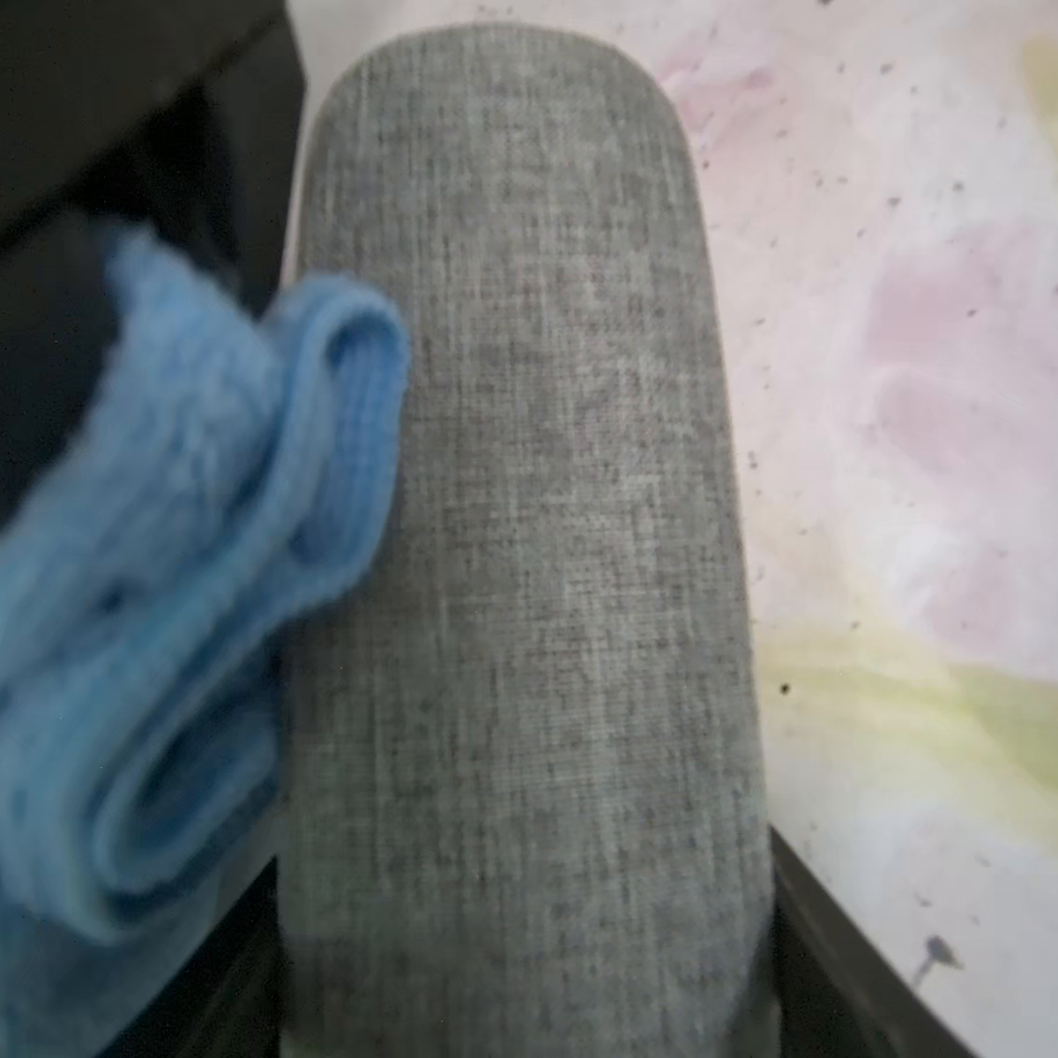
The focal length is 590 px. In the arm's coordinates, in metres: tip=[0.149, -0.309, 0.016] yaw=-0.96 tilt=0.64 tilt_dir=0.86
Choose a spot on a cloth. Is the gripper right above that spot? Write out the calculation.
Cloth: pixel (528, 853)
Where the gripper would land: (534, 853)
Offset right in the picture ≈ 0.006 m
Offset up in the picture ≈ 0.013 m
Picture right, in the arm's axes = (cos(yaw), sin(yaw)) = (cos(-0.96), sin(-0.96)) = (0.574, -0.819)
Picture up, in the arm's axes = (-sin(yaw), cos(yaw)) = (0.819, 0.574)
Move = offset right × picture right + offset up × picture up = 0.006 × (0.574, -0.819) + 0.013 × (0.819, 0.574) = (0.014, 0.003) m
Target = tip + move = (0.149, -0.309) + (0.014, 0.003) = (0.163, -0.306) m
Distance to move = √(0.014² + 0.003²) = 0.014 m
Lined up (within 0.02 m)? 0.014 < 0.02, so yes
